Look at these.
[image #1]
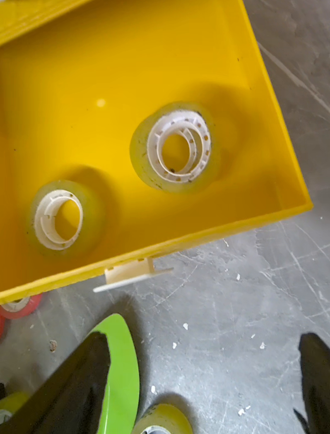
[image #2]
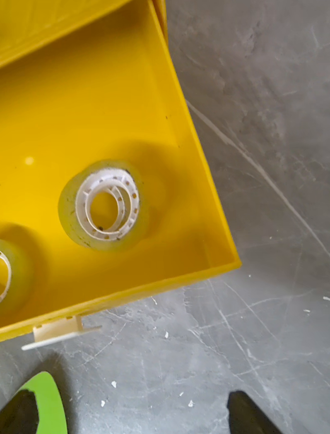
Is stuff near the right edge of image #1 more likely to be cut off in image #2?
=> no
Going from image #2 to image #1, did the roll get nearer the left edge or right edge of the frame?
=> right edge
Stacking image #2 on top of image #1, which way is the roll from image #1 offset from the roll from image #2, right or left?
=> right
